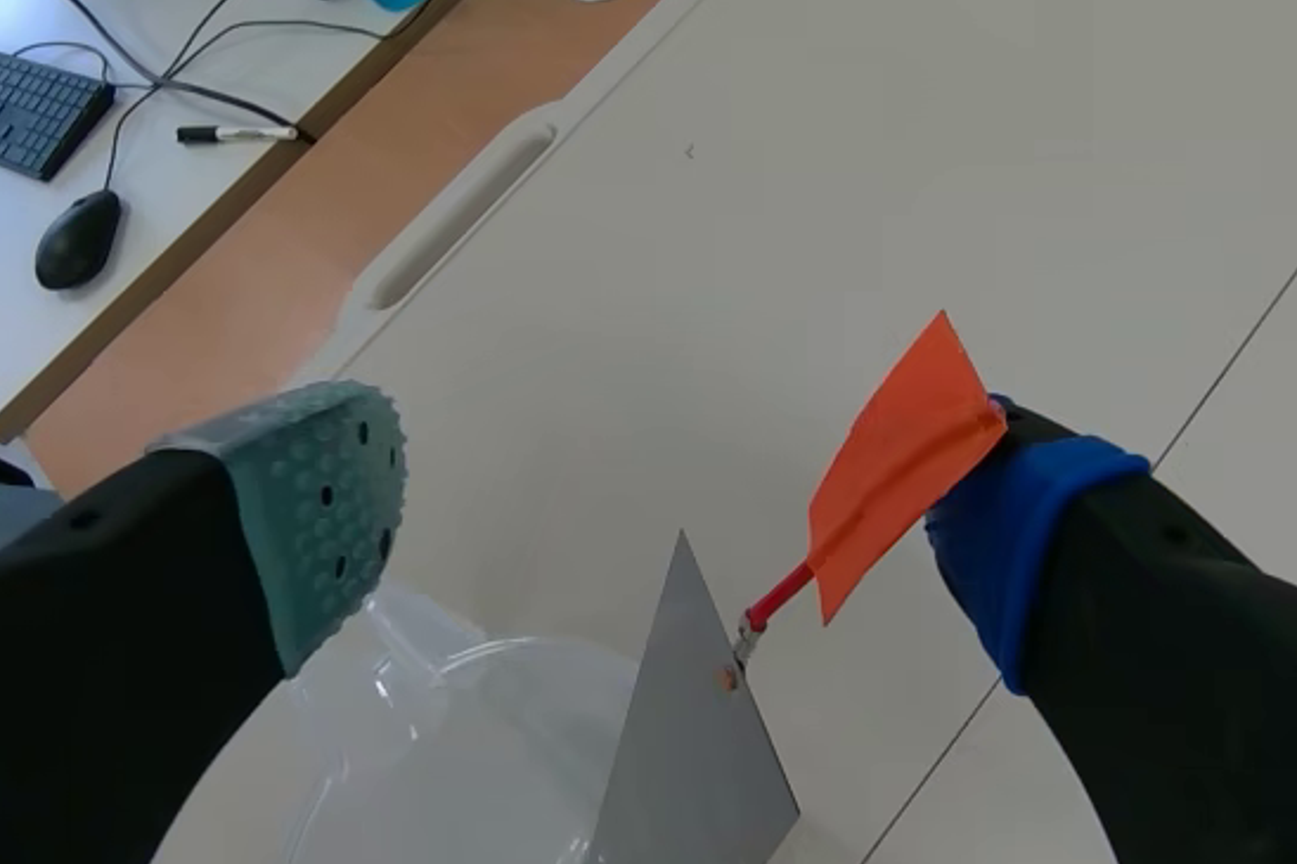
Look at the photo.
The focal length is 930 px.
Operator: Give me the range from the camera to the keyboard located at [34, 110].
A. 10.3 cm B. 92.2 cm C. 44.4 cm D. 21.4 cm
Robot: B.
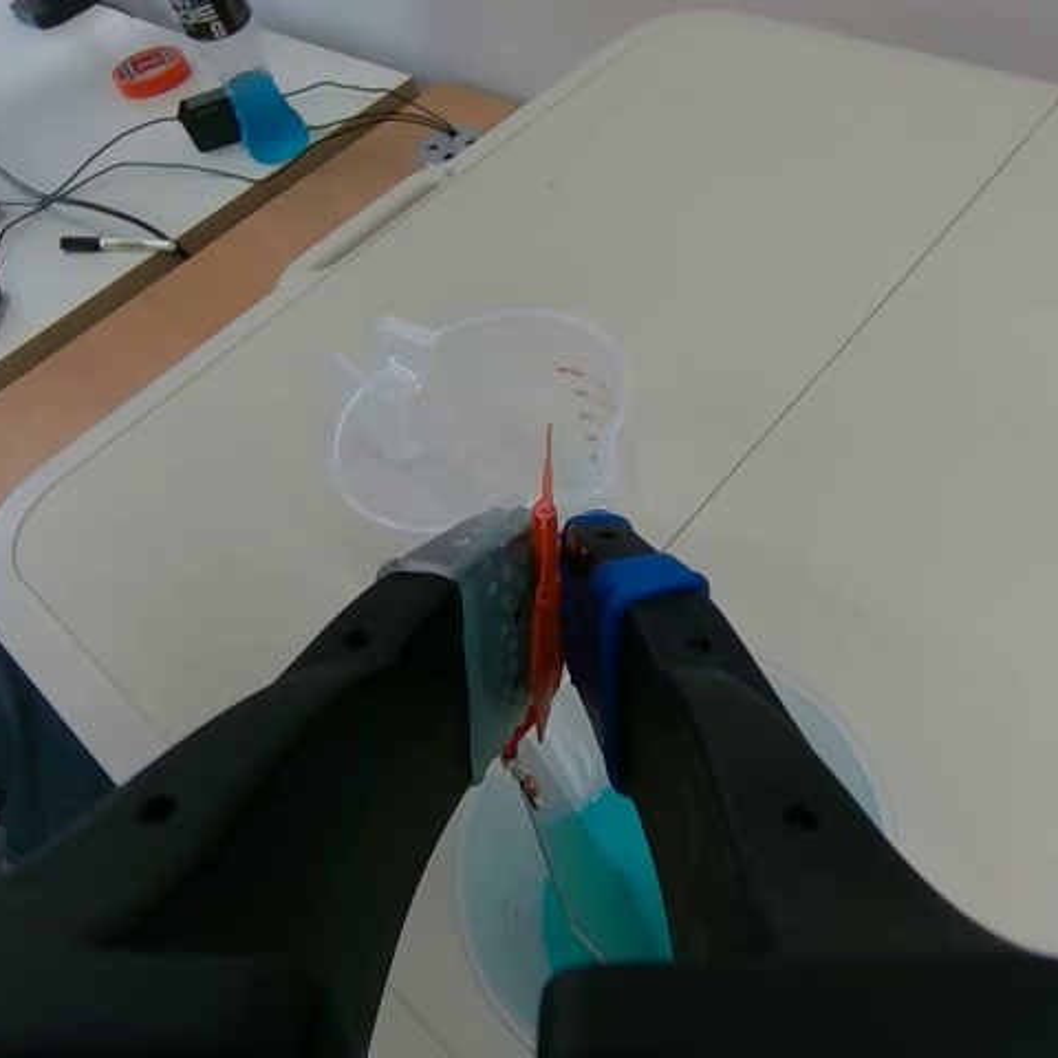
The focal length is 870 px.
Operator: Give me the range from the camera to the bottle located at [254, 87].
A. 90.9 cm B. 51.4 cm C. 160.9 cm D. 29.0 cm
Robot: A.
